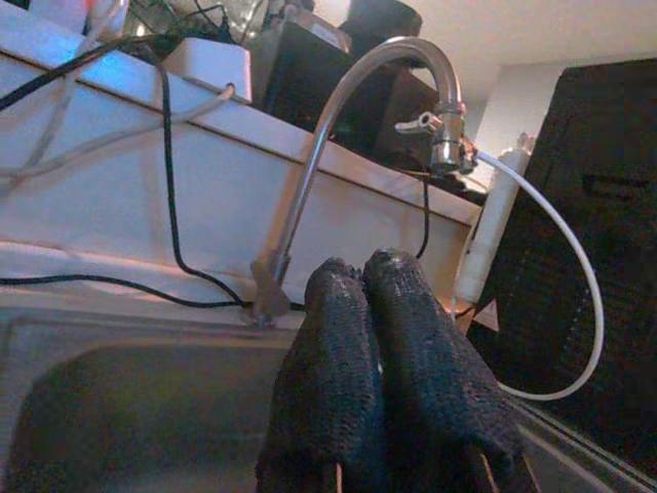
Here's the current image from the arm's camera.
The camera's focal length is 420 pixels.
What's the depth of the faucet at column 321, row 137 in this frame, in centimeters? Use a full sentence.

The range from the camera to the faucet at column 321, row 137 is 47.0 cm.

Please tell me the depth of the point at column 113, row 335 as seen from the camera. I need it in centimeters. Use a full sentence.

In camera coordinates, the point at column 113, row 335 has a depth of 37.3 cm.

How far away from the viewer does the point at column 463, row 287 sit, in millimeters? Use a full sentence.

From the viewpoint of this photo, the point at column 463, row 287 is 656 mm away.

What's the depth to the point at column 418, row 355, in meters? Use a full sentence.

Relative to the camera, the point at column 418, row 355 sits at a depth of 0.064 m.

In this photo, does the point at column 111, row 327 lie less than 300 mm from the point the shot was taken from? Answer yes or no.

No.

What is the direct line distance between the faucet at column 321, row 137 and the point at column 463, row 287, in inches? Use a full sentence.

Going straight from the faucet at column 321, row 137 to the point at column 463, row 287 covers 13.5 in.

